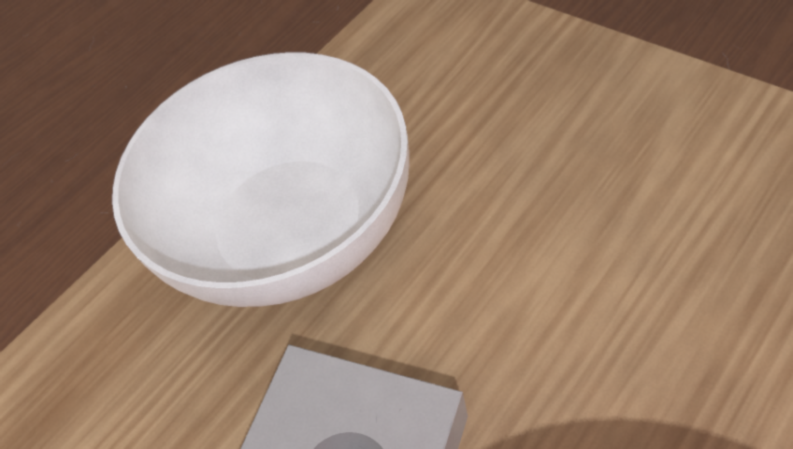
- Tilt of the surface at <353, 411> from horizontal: 0 deg
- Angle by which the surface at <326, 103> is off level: 61 deg
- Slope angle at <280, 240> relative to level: 0 deg
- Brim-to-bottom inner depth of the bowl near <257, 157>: 4.1 centimeters
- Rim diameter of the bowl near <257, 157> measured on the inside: 11.4 centimeters
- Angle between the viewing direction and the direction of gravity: 36 deg
